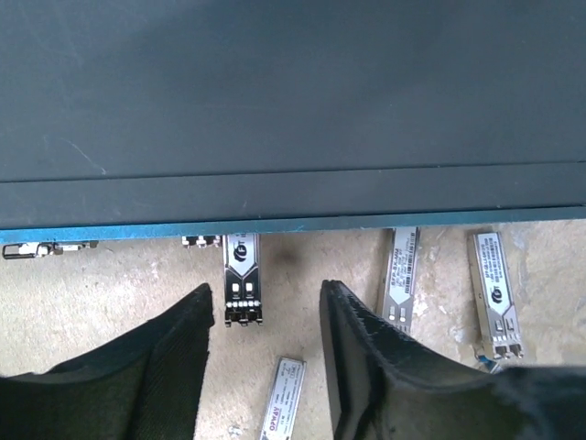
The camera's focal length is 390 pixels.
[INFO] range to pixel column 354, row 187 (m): 0.136
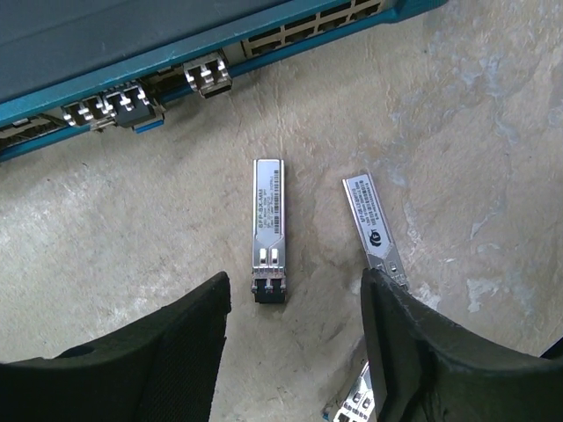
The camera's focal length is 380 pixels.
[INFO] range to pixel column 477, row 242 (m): 0.167
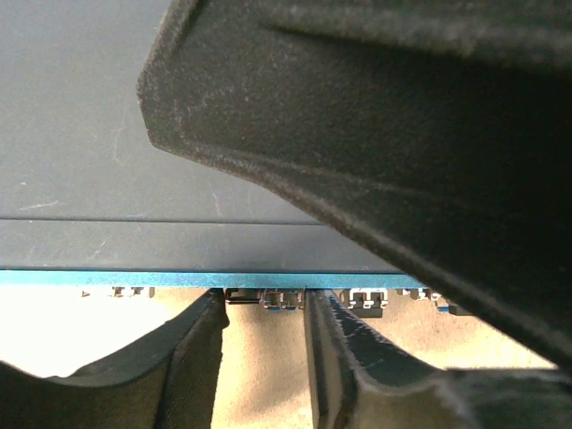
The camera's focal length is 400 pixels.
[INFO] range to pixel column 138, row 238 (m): 0.128
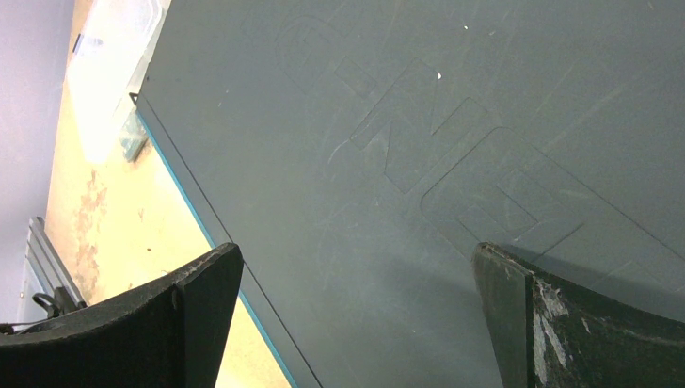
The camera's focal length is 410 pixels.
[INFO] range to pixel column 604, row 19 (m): 0.130
